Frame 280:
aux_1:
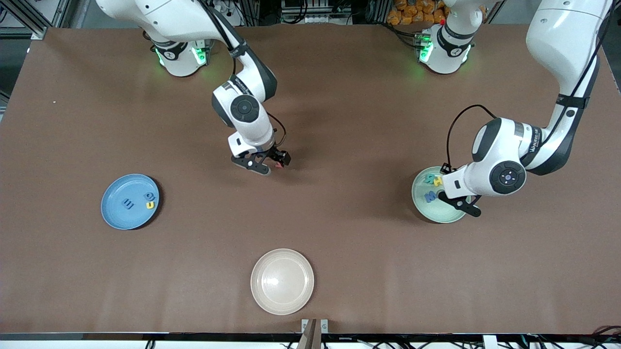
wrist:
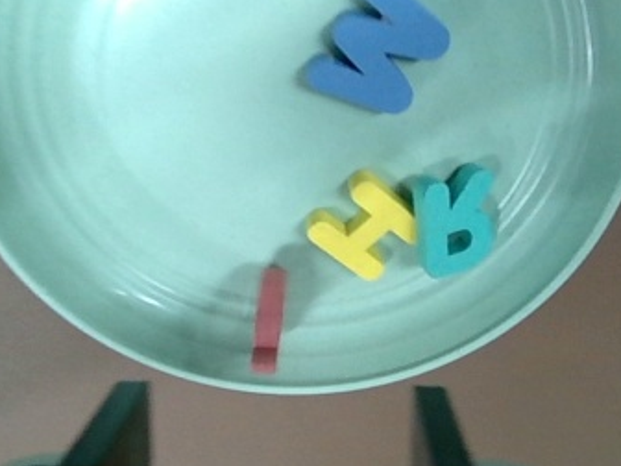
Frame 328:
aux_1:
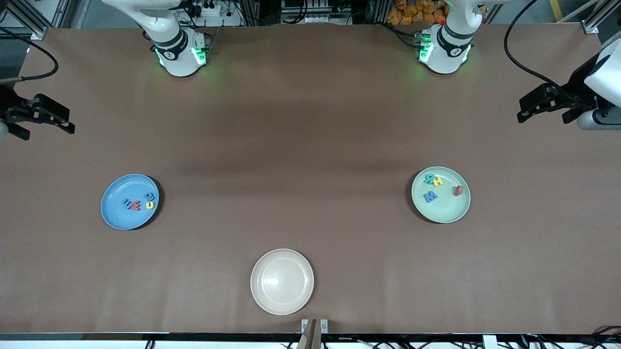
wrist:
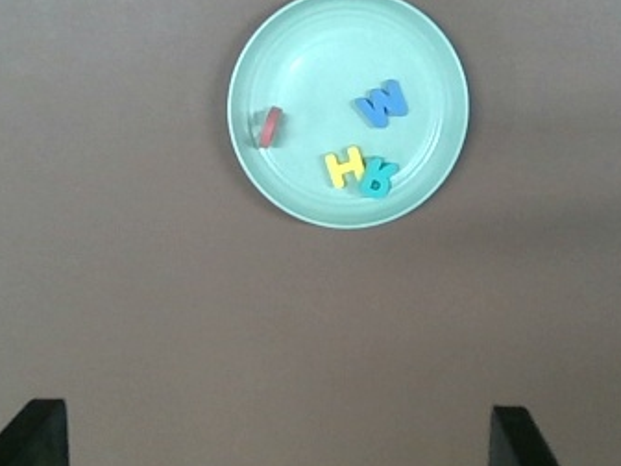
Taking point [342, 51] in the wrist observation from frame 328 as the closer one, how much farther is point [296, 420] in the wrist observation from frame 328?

93 mm

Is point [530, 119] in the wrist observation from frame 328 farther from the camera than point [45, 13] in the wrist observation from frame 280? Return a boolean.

true

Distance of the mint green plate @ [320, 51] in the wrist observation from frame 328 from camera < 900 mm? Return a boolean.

true

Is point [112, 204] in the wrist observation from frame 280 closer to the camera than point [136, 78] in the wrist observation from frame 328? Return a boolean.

true

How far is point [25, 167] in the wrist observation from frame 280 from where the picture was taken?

221 mm

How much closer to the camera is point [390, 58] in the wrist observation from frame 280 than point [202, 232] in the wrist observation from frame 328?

429 mm

